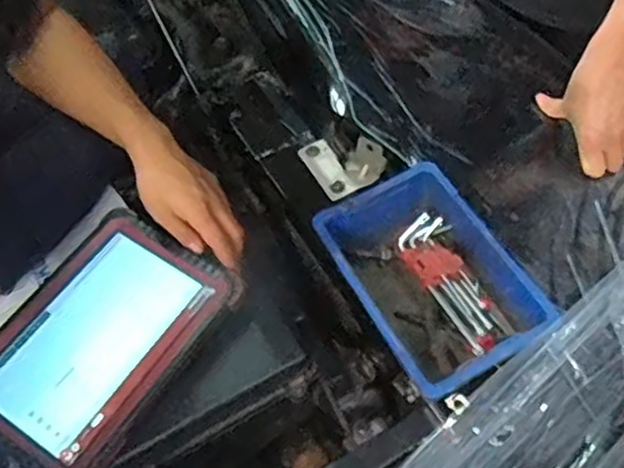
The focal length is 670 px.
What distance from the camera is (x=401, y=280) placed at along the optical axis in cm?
73.6

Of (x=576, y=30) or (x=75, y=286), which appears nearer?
(x=75, y=286)

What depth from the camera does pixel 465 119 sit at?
801 mm

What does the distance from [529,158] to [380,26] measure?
25.5 cm

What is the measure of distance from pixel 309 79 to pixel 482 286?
0.35 m

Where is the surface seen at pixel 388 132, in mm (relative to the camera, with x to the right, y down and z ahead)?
(88, -115, 767)

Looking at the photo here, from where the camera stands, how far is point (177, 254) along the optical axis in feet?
2.40

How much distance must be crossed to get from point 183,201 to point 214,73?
29.3cm

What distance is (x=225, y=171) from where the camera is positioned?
937 millimetres

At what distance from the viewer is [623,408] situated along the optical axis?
1.701 ft

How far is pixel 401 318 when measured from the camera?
727 millimetres

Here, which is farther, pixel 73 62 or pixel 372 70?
pixel 372 70

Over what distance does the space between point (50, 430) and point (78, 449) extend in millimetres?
35

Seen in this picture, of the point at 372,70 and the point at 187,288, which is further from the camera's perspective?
the point at 372,70

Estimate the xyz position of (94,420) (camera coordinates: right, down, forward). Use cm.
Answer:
(-20.9, 17.9, 65.0)

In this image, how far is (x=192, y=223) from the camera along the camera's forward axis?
707mm

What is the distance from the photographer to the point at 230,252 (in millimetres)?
723

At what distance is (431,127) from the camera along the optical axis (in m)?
0.79

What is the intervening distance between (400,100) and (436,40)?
14.7cm

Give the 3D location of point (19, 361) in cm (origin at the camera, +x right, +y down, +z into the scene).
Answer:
(-28.9, 12.6, 67.2)

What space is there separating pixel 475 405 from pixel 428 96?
15.14 inches

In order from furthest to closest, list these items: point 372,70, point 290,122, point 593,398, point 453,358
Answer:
1. point 290,122
2. point 372,70
3. point 453,358
4. point 593,398

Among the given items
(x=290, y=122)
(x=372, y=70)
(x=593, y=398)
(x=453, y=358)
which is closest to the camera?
(x=593, y=398)
